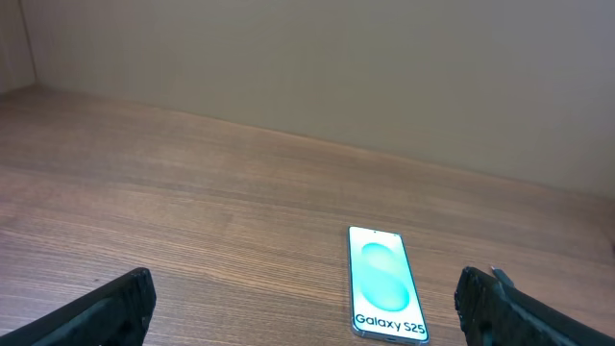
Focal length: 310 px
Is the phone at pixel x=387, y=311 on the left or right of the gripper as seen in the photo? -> Right
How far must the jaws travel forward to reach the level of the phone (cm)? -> 13.5 cm
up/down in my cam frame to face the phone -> Down
